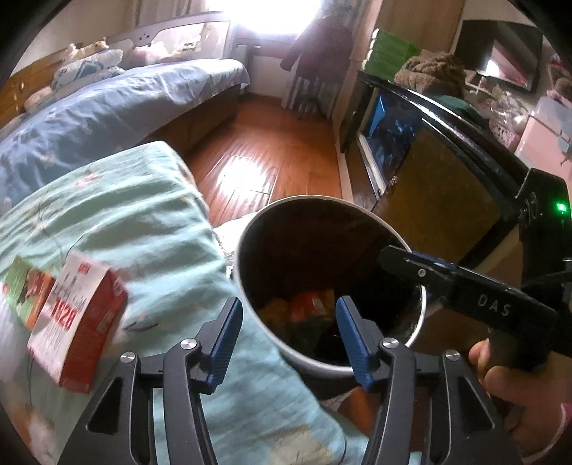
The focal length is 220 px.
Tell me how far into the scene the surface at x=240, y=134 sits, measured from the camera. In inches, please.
53.3 inches
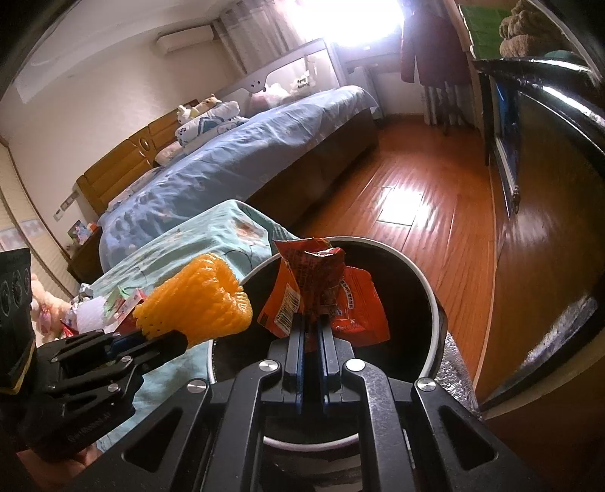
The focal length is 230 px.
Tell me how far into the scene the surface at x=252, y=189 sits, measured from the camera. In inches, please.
31.6 inches
